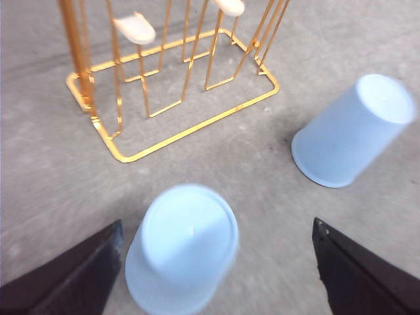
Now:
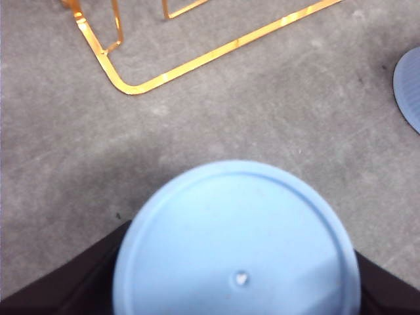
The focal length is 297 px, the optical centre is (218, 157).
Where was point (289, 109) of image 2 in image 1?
[226, 168]
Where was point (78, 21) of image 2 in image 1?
[93, 121]
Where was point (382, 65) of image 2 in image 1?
[284, 139]
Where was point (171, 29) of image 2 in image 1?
[151, 123]
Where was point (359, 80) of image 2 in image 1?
[270, 148]
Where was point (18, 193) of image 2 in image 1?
[52, 225]
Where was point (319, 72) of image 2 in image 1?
[245, 145]
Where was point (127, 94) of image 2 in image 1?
[123, 162]
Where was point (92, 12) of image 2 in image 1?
[102, 115]
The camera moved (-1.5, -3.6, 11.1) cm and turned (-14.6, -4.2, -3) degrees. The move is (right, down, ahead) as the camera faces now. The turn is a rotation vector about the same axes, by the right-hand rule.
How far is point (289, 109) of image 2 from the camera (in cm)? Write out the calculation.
Match in image 1: (226, 168)
Lens distortion: small
Without the rotation = (226, 168) rotated by (14.6, 4.2, 3) degrees = (250, 92)
Parallax in x = 250 − 289 = -39 px
Pixels from centre = 250 − 218 = 32 px
Depth = (focal length × move right − pixels from centre × move ahead) / parallax = (297 × (-1.5) − 32 × 11.1) / (-39) = (-445.5 − 355.2) / (-39) = -800.7 / (-39) = 20.5 cm
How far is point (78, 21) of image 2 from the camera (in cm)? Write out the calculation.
Match in image 1: (93, 121)
Lens distortion: small
Without the rotation = (93, 121) rotated by (14.6, 4.2, 3) degrees = (115, 36)
Parallax in x = 115 − 78 = 37 px
Pixels from centre = 115 − 218 = -103 px
Depth = (focal length × move right − pixels from centre × move ahead) / parallax = (297 × (-1.5) − (-103) × 11.1) / 37 = (-445.5 − (-1143.3)) / 37 = 697.8 / 37 = 18.9 cm
